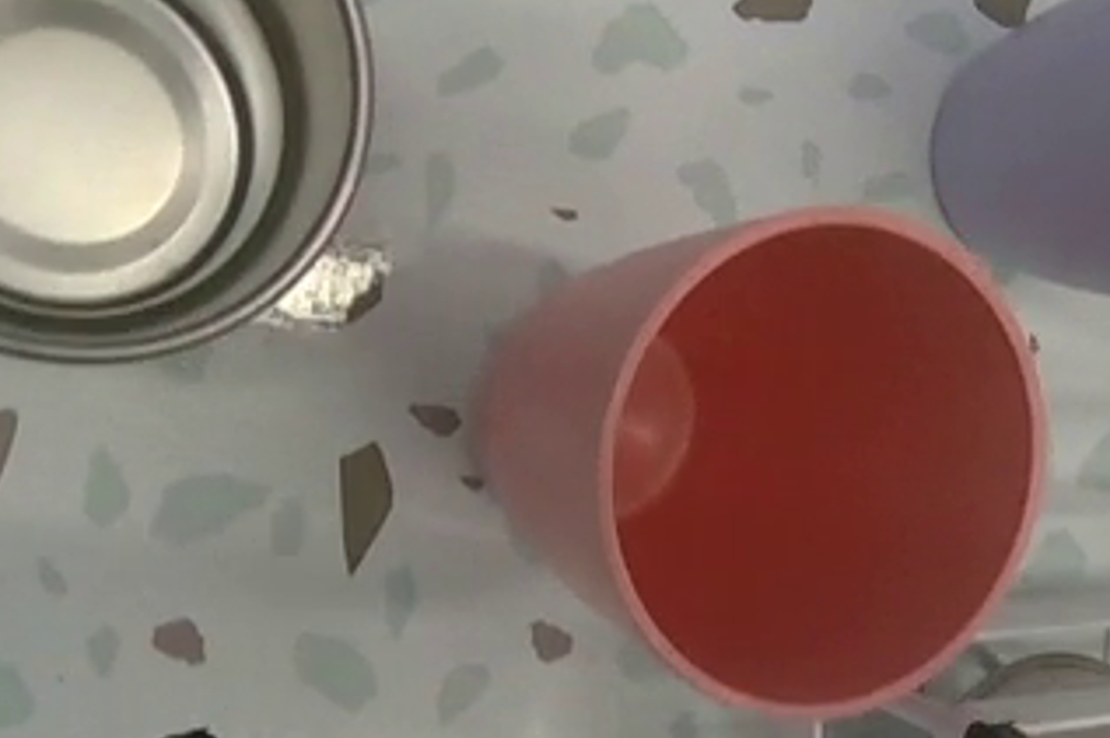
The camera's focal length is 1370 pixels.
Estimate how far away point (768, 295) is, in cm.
24.7
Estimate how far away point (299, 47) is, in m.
0.212
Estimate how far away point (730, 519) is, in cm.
28.5
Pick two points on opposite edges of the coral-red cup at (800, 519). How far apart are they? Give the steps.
Actual span: about 7.8 cm
Edges: (688, 239), (874, 704)
Span in the image = sqrt((874 - 688)^2 + (704 - 239)^2) = 501 px
